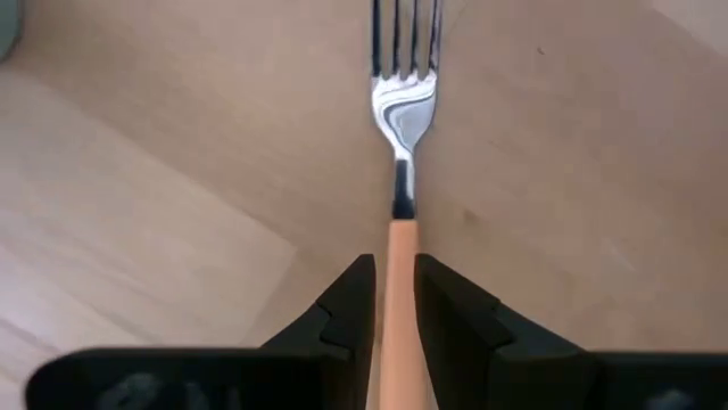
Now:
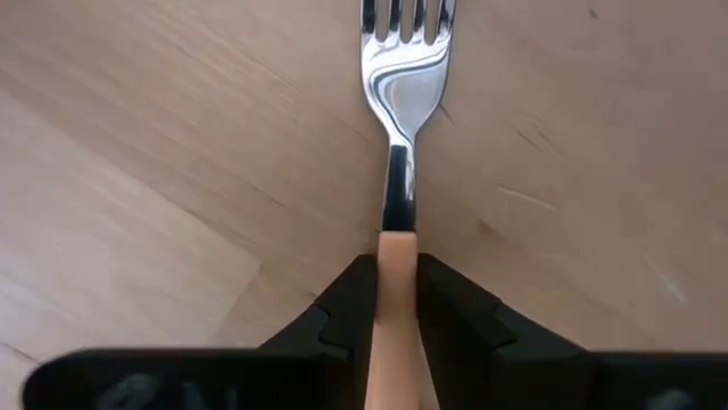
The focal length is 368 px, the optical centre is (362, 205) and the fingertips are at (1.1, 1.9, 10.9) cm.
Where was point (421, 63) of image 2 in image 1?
[418, 98]
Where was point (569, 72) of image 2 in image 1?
[528, 99]
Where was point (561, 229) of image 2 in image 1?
[531, 216]
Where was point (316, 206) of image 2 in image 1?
[339, 203]
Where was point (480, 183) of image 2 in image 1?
[465, 181]
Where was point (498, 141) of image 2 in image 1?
[478, 150]
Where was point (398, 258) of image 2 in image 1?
[405, 242]
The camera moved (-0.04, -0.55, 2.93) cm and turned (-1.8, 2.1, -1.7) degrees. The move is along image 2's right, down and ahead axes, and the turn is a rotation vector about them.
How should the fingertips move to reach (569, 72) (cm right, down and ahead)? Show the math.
In image 1: (528, 99)
Lens distortion: small
Corrected for the turn = (528, 99) rotated by (1.8, -2.1, 1.7) degrees = (517, 93)
Disparity in x = 517 − 569 = -52 px
Pixels from centre = 517 − 362 = 155 px
Depth = (focal length × move right − pixels from centre × move ahead) ÷ disparity = (368 × (-0.04) − 155 × 2.93) ÷ (-52) = (-14.72 − 454.15) ÷ (-52) = -468.87 ÷ (-52) = 9.0 cm
Right of the camera = (x − centre x) × depth ÷ focal length = (569 − 362) × 9.0 ÷ 368 = 5.1 cm
Down from the camera = (y − centre y) × depth ÷ focal length = (72 − 205) × 9.0 ÷ 368 = -3.3 cm
From the fingertips = (right, down, depth) − fingertips = (5.1, -3.3, 9.0) − (1.1, 1.9, 10.9) = (4.0, -5.2, -1.9) cm
Between the fingers? no
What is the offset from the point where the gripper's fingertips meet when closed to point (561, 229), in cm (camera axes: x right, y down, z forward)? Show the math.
In image 1: (531, 216)
Lens distortion: small
Corrected for the turn = (531, 216) rotated by (1.8, -2.1, 1.7) degrees = (515, 209)
Disparity in x = 515 − 561 = -46 px
Pixels from centre = 515 − 362 = 153 px
Depth = (focal length × move right − pixels from centre × move ahead) ÷ disparity = (368 × (-0.04) − 153 × 2.93) ÷ (-46) = (-14.72 − 448.29) ÷ (-46) = -463.01 ÷ (-46) = 10.1 cm
Right of the camera = (x − centre x) × depth ÷ focal length = (561 − 362) × 10.1 ÷ 368 = 5.5 cm
Down from the camera = (y − centre y) × depth ÷ focal length = (229 − 205) × 10.1 ÷ 368 = 0.7 cm
From the fingertips = (right, down, depth) − fingertips = (5.5, 0.7, 10.1) − (1.1, 1.9, 10.9) = (4.4, -1.2, -0.8) cm
Between the fingers? maybe
